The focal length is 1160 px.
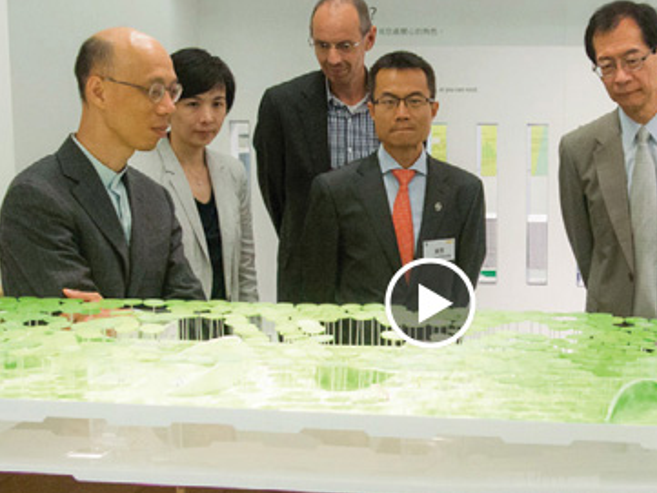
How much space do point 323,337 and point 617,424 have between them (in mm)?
814

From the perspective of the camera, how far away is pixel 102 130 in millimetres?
3084

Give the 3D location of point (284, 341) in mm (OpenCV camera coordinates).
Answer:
(-94, 206, 2533)

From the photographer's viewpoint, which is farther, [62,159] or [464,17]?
[464,17]

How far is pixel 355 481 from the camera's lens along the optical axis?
79.4 inches

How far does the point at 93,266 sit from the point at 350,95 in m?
1.27

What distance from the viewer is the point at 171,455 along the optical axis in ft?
7.25

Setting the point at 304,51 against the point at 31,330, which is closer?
the point at 31,330

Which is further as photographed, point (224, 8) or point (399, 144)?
point (224, 8)

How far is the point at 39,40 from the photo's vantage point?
465cm

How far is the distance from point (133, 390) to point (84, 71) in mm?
1180

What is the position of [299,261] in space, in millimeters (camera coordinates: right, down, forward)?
(-90, 46, 3646)

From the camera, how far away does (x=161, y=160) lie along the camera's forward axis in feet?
12.4

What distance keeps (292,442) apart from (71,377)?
445 mm

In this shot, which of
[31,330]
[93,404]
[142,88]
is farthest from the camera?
[142,88]

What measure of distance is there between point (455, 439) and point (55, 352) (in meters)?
0.82

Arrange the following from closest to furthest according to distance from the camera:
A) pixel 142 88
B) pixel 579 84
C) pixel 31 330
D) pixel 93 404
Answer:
1. pixel 93 404
2. pixel 31 330
3. pixel 142 88
4. pixel 579 84

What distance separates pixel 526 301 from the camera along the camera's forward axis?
465 centimetres

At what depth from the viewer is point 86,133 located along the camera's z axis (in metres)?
3.10

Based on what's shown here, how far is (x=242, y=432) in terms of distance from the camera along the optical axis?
2337 millimetres

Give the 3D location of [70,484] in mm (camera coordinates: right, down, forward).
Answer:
(-515, 477, 2350)

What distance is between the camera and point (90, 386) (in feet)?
7.30

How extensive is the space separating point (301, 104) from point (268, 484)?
85.7 inches
